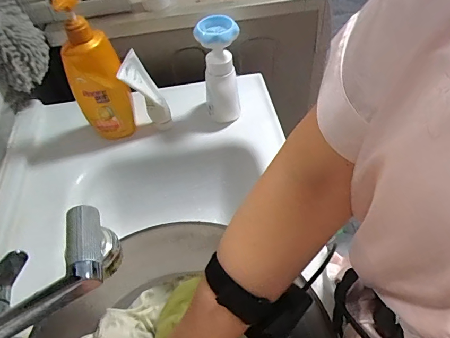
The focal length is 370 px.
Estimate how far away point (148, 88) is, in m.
0.644
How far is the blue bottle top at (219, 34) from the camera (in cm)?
59.7
